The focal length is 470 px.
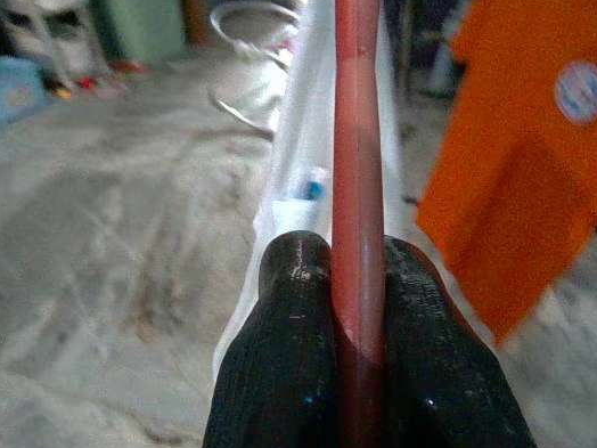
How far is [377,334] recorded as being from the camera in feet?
0.224

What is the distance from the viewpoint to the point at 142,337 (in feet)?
3.294

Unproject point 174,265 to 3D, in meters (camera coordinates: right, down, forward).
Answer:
(-0.311, 0.103, 1.178)

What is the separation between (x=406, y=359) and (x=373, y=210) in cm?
2.7

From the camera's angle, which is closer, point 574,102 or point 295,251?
point 295,251

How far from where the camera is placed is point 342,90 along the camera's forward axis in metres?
0.092

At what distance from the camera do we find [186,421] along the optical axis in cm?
86.0

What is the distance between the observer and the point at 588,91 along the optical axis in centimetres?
59.1

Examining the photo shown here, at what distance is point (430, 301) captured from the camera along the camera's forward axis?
68mm

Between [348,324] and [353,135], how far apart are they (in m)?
0.036

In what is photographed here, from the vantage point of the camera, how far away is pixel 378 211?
0.079m

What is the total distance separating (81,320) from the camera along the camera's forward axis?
104.6cm

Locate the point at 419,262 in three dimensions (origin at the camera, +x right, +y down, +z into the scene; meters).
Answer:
(0.021, 0.007, 0.078)

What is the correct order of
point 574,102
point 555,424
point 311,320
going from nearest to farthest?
1. point 311,320
2. point 574,102
3. point 555,424

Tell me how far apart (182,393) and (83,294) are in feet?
1.275

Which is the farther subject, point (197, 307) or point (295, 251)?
point (197, 307)
